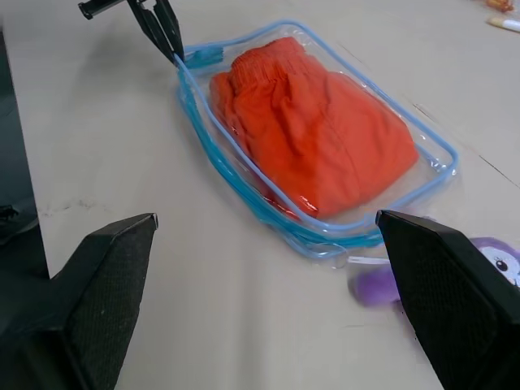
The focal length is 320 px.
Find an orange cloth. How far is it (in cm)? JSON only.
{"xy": [329, 144], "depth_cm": 27.4}
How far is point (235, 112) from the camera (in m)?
0.297
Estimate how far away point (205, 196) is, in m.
0.288
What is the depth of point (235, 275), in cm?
24.8
